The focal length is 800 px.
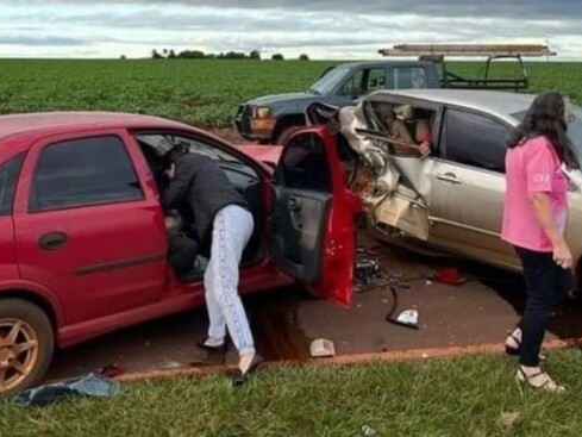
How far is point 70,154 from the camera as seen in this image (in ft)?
15.9

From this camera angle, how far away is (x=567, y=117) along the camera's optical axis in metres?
4.53

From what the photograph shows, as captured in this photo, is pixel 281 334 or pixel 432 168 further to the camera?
pixel 432 168

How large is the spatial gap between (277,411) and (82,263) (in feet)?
4.80

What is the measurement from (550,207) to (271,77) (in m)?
48.8

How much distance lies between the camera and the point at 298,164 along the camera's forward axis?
540 cm

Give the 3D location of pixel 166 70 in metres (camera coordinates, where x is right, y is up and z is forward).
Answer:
(-10.31, 12.17, 66.14)

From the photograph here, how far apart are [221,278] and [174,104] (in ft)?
83.8

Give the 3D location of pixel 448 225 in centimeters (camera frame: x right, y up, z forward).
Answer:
(132, -6, 680)

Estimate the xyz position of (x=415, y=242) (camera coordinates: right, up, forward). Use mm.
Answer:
(1120, -213, 7248)

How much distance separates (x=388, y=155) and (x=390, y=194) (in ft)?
1.29

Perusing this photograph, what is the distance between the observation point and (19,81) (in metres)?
46.5

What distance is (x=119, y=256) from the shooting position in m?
4.87

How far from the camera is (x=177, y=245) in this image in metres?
5.29

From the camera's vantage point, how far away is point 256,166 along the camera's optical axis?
5847mm

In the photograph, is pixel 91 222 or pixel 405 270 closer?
pixel 91 222

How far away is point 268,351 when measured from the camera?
214 inches

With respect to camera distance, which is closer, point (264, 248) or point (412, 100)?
point (264, 248)

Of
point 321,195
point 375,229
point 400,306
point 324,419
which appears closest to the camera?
point 324,419

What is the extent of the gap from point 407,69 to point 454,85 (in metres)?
3.06

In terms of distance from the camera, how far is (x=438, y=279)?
7.04 meters

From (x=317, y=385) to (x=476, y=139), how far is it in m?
3.11

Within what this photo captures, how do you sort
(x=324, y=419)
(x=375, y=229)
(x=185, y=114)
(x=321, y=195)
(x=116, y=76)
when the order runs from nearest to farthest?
1. (x=324, y=419)
2. (x=321, y=195)
3. (x=375, y=229)
4. (x=185, y=114)
5. (x=116, y=76)
